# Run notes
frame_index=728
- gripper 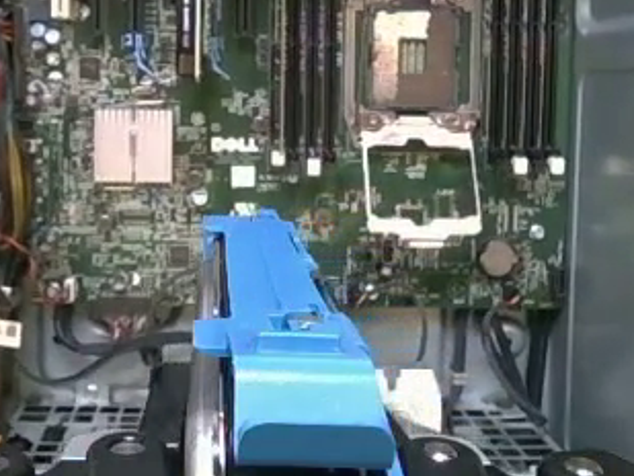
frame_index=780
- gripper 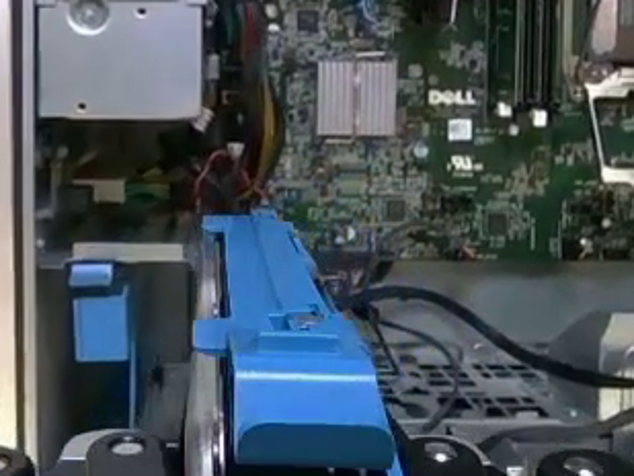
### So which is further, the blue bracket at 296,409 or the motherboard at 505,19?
the motherboard

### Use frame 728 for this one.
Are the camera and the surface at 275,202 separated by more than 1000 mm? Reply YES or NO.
NO

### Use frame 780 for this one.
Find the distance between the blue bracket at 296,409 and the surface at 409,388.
363 mm

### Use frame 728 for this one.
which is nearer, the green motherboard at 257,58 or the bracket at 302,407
the bracket

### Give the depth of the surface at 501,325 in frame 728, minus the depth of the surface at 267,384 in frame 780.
410 mm

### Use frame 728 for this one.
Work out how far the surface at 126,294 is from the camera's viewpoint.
461 mm

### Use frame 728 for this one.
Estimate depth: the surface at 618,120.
434 mm

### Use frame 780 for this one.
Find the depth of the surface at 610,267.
506 mm

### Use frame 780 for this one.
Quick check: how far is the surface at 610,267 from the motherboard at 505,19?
161 mm

